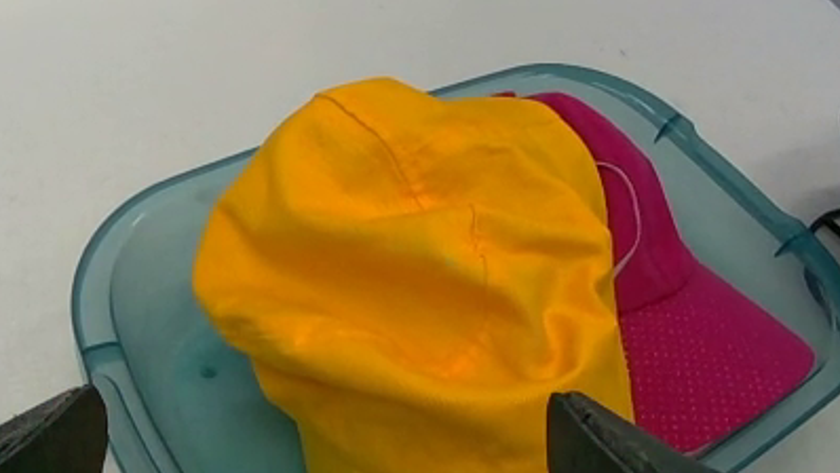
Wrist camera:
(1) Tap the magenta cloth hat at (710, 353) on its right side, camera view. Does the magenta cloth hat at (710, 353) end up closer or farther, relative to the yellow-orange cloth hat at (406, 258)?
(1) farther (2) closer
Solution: 2
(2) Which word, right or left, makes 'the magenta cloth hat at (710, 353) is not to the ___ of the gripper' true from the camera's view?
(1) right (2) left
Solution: 2
